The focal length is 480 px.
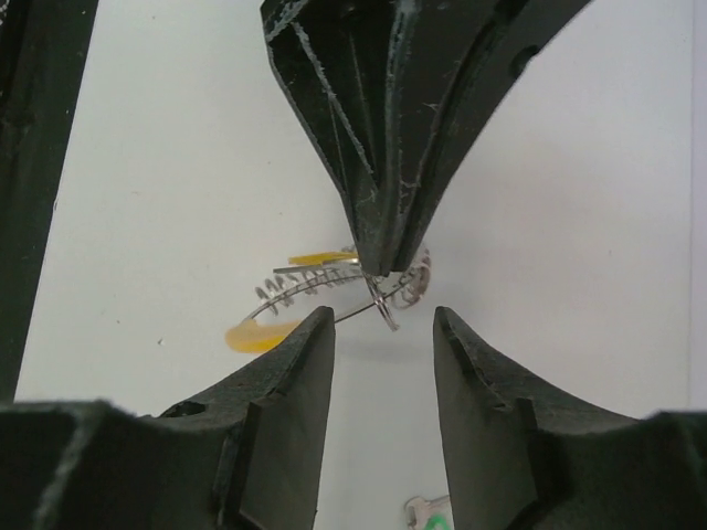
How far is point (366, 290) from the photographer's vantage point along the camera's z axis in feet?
1.235

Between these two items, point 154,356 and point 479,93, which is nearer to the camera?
point 479,93

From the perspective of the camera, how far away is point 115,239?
0.993 feet

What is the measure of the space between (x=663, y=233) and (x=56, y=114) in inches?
25.23

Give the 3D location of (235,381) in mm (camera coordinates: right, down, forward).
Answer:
(-22, 22, 90)

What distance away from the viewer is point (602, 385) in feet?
1.646

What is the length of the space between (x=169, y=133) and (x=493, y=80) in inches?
10.42

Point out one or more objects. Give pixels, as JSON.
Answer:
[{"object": "key", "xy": [428, 515]}]

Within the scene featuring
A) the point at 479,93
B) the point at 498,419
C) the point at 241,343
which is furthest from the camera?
the point at 241,343

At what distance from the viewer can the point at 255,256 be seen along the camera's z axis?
34.0cm

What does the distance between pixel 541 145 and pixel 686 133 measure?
30.0 centimetres

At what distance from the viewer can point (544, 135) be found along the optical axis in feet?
1.596

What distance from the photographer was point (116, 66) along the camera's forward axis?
31.0 cm

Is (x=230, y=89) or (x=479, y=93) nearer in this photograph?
(x=479, y=93)

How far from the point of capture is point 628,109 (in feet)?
1.836

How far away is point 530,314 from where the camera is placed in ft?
1.506

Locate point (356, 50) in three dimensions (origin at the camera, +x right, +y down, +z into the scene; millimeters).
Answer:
(1, -57, 125)

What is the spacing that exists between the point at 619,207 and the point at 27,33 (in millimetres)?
568
